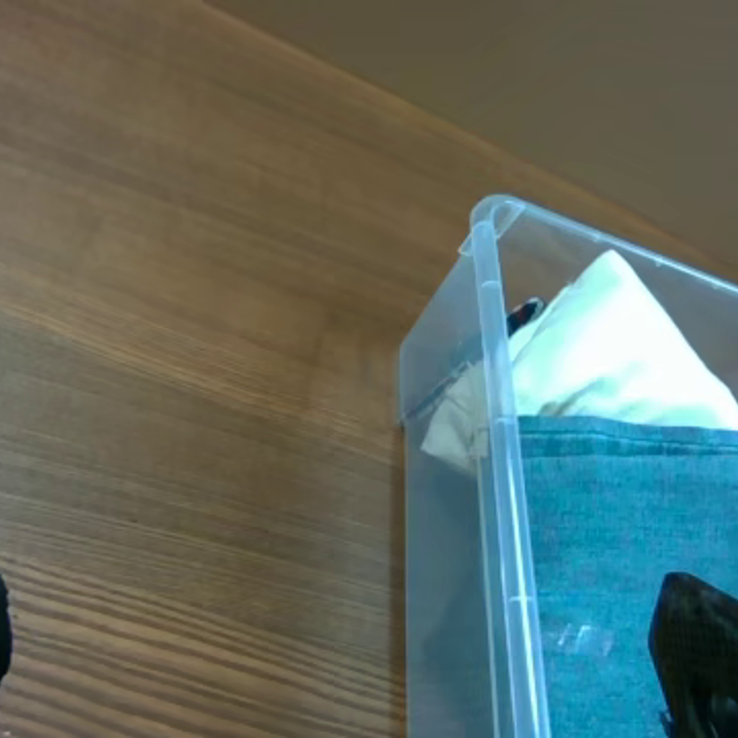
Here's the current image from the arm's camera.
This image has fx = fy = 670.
How far are the tips of the gripper jaws from the container at pixel (464, 318) in centimeters? No need to be exact. Say it as you would aloud. Answer: Twenty-eight centimetres
How far would my fingertips travel in a straight line to get to the white garment at pixel (605, 359) in centimeters? No need to be exact. Say it as you would aloud. Answer: Thirty centimetres
